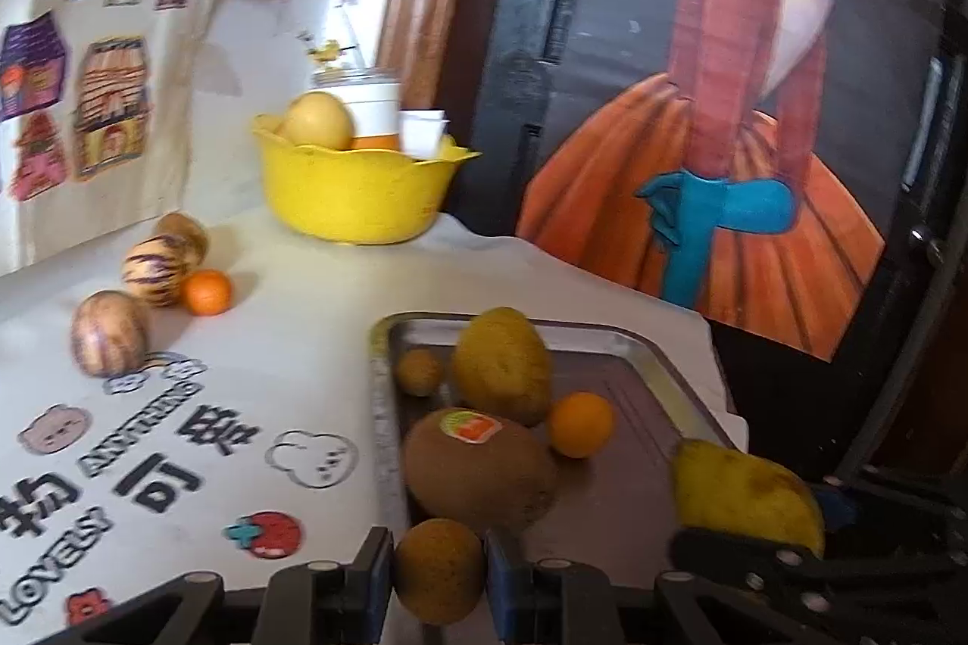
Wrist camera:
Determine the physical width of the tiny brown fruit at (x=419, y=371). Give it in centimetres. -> 2.7
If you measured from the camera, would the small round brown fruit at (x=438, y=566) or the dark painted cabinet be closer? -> small round brown fruit
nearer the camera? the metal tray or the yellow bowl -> metal tray
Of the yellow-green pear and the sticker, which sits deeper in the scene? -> yellow-green pear
